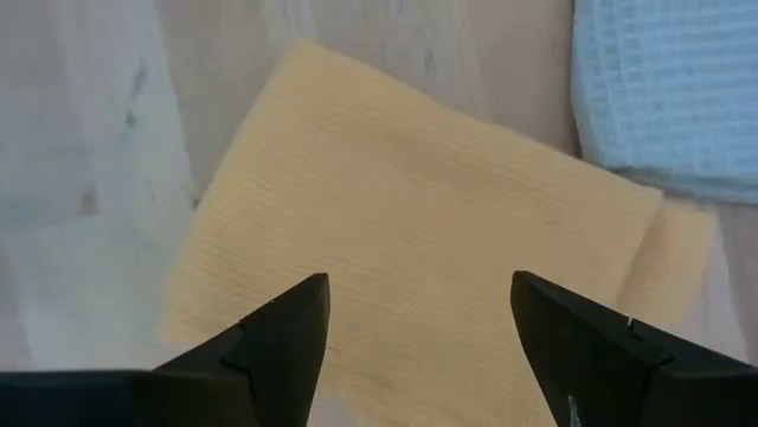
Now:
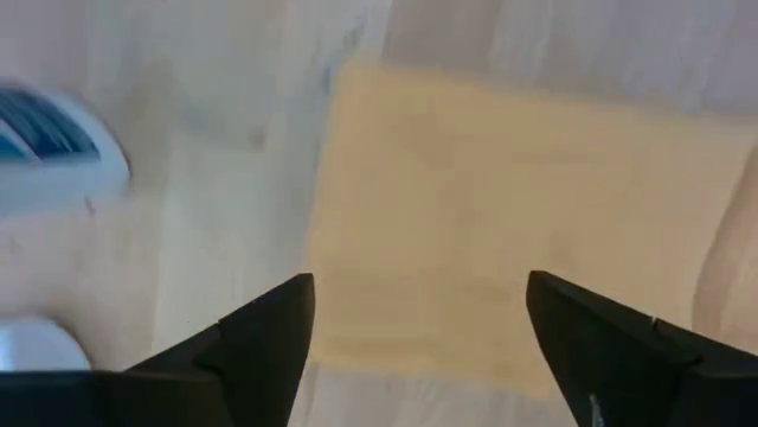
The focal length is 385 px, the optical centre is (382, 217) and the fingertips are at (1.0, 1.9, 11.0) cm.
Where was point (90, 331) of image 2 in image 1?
out of view
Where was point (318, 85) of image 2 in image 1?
[128, 129]
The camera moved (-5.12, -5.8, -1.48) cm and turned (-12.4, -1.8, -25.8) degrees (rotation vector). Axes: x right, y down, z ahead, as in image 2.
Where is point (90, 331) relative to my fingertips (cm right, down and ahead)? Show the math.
Same point in image 1: out of view, so can't triangulate
Depth by eye ≈ 21.9 cm
Right of the camera ≈ -16.8 cm
Down from the camera ≈ 6.6 cm
From the fingertips = (right, down, depth) − fingertips = (-16.8, 6.6, 21.9) − (1.0, 1.9, 11.0) = (-17.8, 4.7, 10.9) cm
Between the fingers? no
